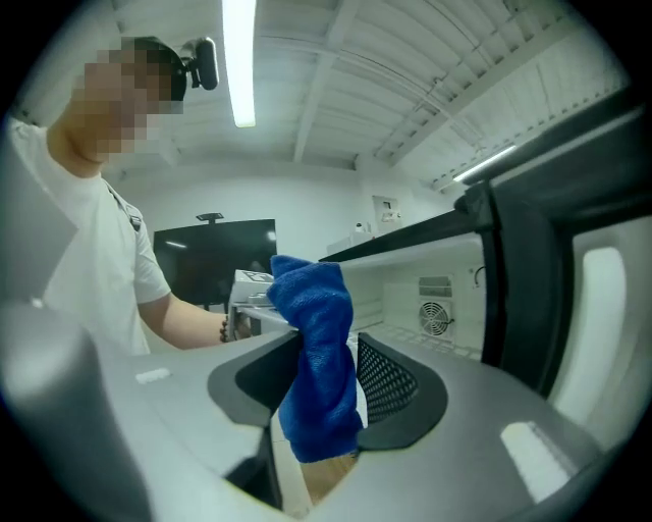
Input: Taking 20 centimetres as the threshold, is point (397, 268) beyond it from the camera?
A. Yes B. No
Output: A.
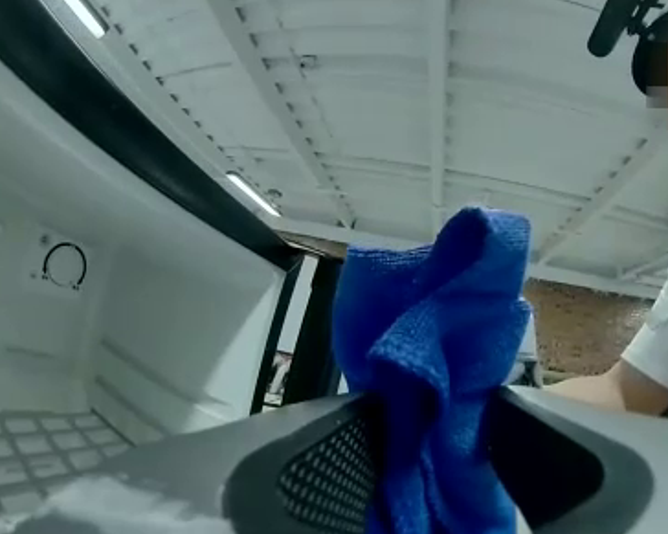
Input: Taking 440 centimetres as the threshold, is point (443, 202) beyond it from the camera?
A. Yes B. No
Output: B.
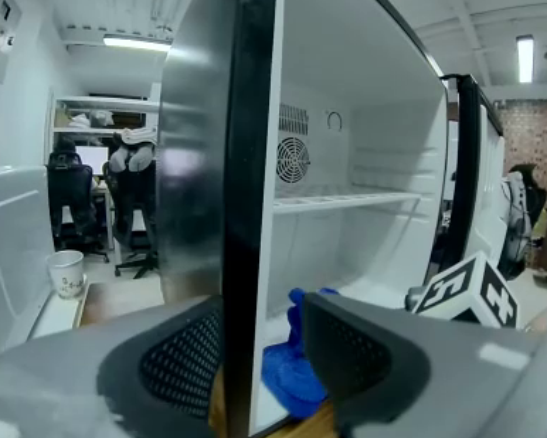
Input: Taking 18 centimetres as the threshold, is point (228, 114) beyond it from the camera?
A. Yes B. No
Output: B.
